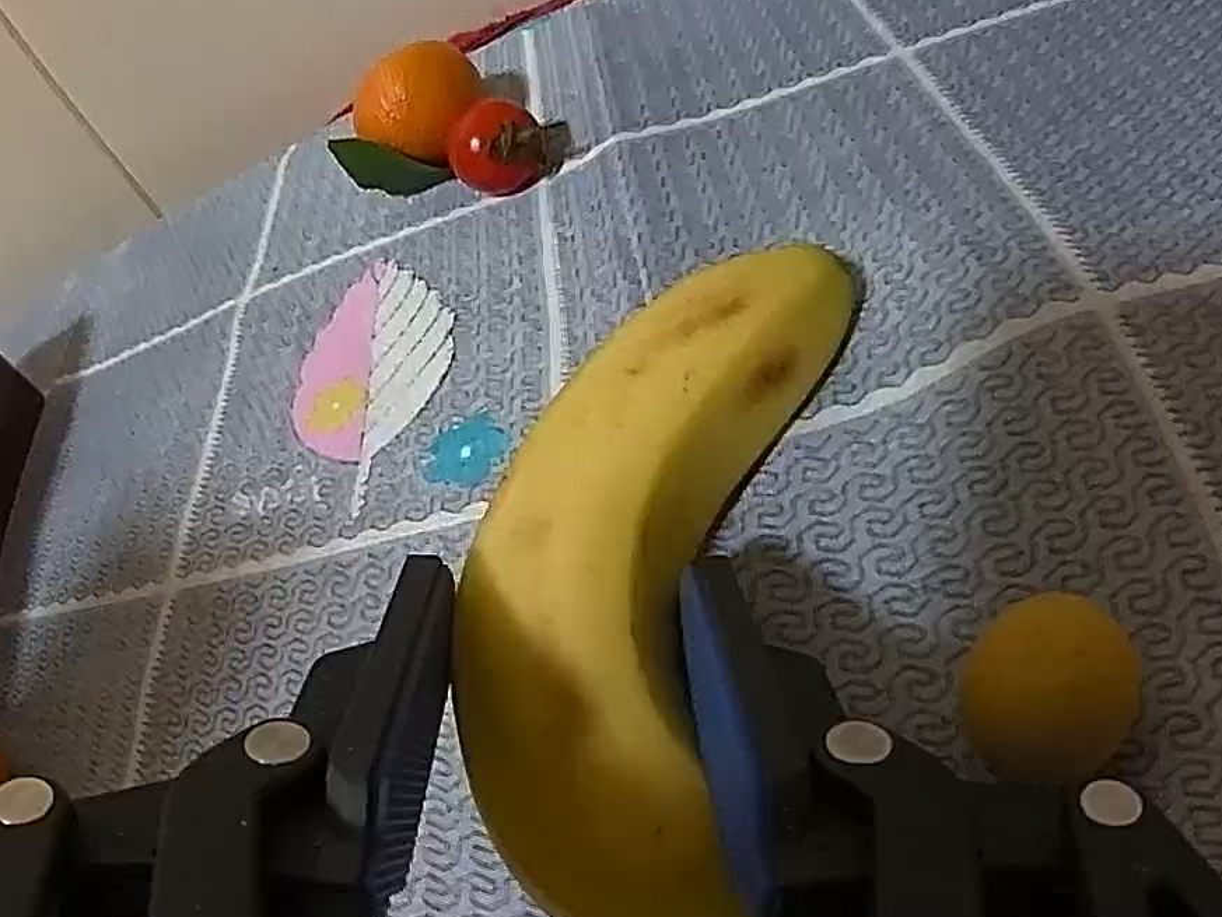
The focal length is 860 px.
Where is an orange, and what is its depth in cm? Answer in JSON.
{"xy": [408, 105], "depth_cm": 24.0}
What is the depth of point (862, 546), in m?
0.129
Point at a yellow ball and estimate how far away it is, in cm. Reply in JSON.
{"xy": [1053, 675], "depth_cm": 8.7}
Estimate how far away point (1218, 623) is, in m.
0.092
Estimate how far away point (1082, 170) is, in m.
0.157
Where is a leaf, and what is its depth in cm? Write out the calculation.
Pixel: (368, 163)
Edge pixels: (332, 153), (433, 187)
Apparent size = sqrt((433 - 332)^2 + (187 - 153)^2) = 107 px
Real size ≈ 3.3 cm
Distance = focal length * real size / apparent size = 860 * 3.3 / 107 = 26.5 cm
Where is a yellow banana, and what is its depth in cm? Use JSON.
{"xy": [585, 776], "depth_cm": 9.9}
